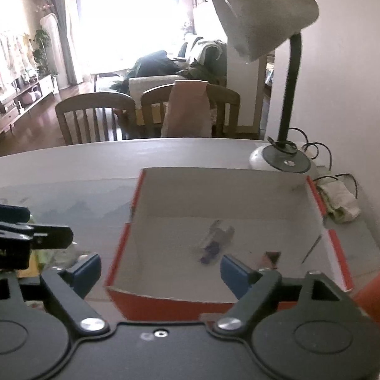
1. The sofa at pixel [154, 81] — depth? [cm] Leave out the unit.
169.1
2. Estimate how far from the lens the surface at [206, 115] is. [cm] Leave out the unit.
102.1
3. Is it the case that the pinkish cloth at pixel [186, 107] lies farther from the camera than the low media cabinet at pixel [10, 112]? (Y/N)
N
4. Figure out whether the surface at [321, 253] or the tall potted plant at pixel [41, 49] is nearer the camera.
surface at [321, 253]
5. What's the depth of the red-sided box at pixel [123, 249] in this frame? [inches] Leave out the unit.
9.7
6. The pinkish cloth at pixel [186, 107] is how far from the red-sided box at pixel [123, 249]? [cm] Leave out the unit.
86.4
